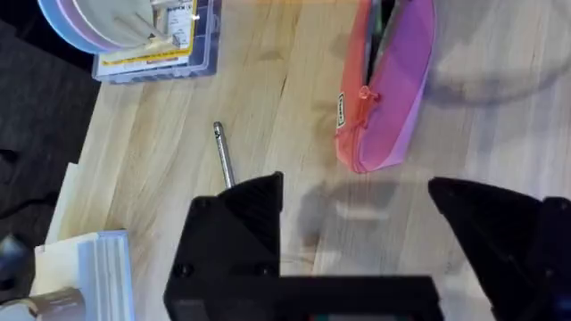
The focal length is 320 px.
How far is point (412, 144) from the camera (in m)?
0.373
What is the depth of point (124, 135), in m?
0.505
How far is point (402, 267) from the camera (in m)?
0.355
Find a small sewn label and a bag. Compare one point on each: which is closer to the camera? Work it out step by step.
Small sewn label: pixel (340, 108), depth ≈ 36.3 cm
Bag: pixel (379, 99), depth ≈ 30.8 cm
Comparison: 30.8 < 36.3
Answer: bag
